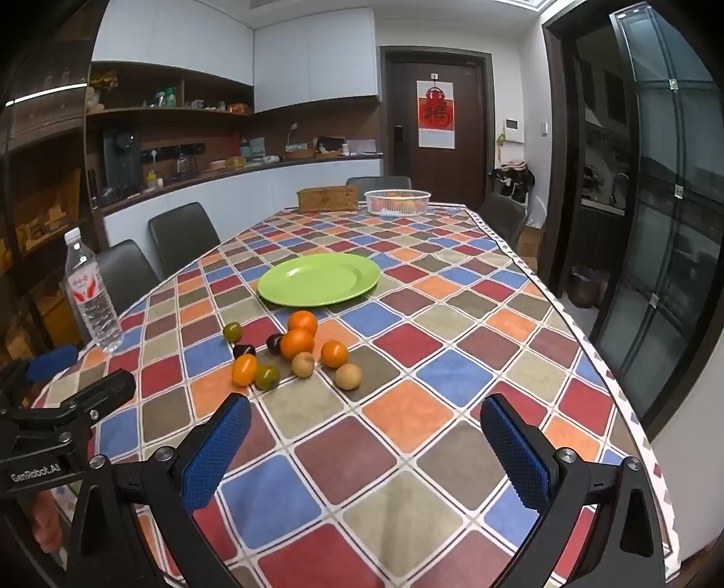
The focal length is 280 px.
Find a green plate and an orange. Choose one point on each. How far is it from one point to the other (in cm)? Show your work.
Green plate: at (325, 278), depth ≈ 50.9 cm
Orange: at (297, 342), depth ≈ 30.5 cm
Offset across the image ≈ 9.5 cm
Depth offset = 50.9 - 30.5 = 20.4 cm
Straight-line distance = √(offset across the image² + depth offset²) = √(9.5² + 20.4²) = 22.5 cm
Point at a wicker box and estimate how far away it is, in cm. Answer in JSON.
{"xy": [335, 196], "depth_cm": 108.9}
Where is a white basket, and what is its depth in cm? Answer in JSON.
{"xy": [383, 203], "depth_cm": 95.9}
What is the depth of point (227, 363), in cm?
32.0
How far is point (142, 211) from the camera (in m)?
0.868
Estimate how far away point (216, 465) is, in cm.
7.2
